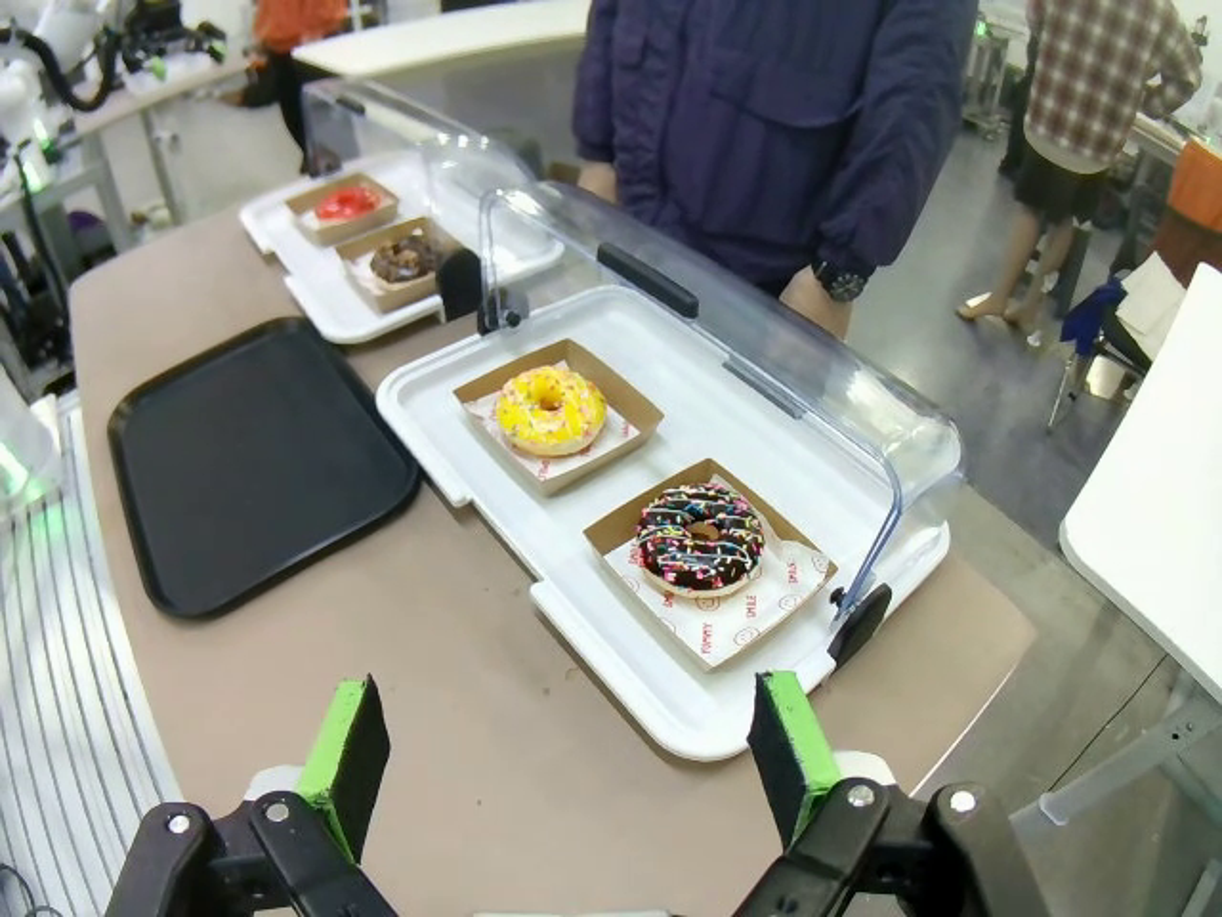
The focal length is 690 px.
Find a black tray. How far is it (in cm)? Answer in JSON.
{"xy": [256, 453], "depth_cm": 58.7}
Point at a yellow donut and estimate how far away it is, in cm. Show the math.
Position in the image: (548, 409)
Edges: (497, 411), (604, 411)
Apparent size = 604 - 497 = 107 px
Physical size ≈ 9.1 cm
Depth = focal length * physical size / apparent size = 690 * 9.1 / 107 = 58.7 cm
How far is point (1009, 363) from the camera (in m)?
2.158
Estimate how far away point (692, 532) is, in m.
0.490
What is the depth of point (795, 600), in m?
0.469
